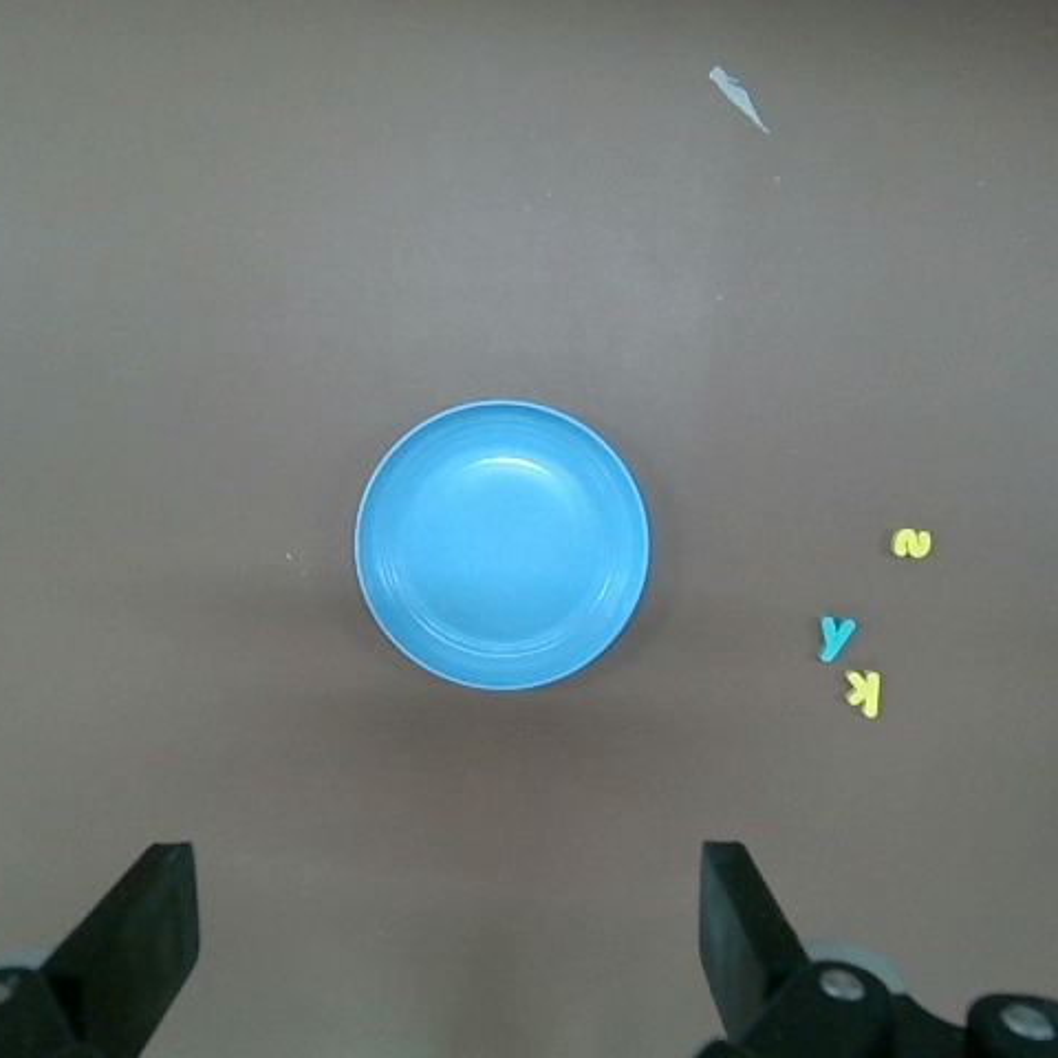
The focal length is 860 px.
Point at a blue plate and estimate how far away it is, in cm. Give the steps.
Pixel: (501, 547)
Endpoints: (355, 546), (649, 546)
Size in pixels = 649 - 355 = 294 px
True size ~ 19.8 cm
Distance = focal length * true size / size in pixels = 860 * 19.8 / 294 = 57.9 cm
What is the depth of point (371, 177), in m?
0.569
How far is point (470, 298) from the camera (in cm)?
57.8
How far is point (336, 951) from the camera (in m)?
0.647
